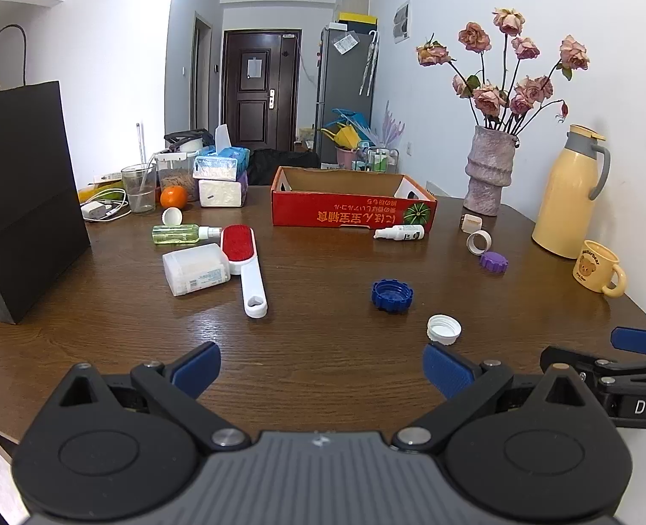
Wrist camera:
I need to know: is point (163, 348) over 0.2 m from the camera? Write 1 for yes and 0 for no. 1
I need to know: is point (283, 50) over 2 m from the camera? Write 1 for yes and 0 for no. 1
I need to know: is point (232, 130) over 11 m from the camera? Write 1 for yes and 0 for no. 0
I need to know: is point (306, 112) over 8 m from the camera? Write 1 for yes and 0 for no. 0
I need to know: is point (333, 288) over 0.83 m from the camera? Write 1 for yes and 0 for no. 0
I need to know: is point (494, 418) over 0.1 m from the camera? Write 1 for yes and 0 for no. 0
